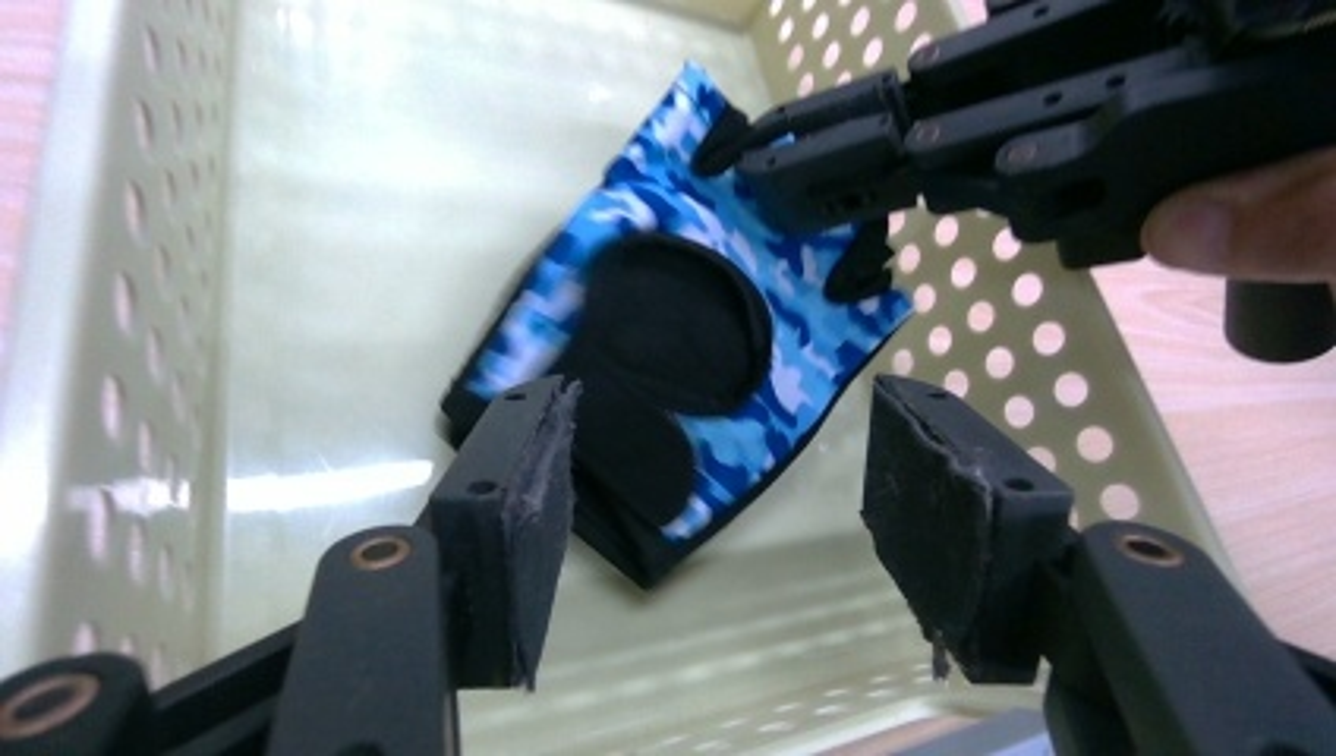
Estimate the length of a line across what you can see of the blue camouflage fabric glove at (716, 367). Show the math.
Real size: about 8.3 cm
Endpoints: (556, 240), (808, 440)
Size in pixels = sqrt((808 - 556)^2 + (440 - 240)^2) = 322 px
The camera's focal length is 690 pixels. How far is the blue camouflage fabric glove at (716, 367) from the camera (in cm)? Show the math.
Depth = focal length * real size / size in pixels = 690 * 8.3 / 322 = 17.8 cm
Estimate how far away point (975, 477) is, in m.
0.072
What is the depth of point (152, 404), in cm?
10.7
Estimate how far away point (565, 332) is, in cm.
15.5
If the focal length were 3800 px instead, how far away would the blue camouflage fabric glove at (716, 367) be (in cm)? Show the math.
Depth = focal length * real size / size in pixels = 3800 * 8.3 / 322 = 98.0 cm
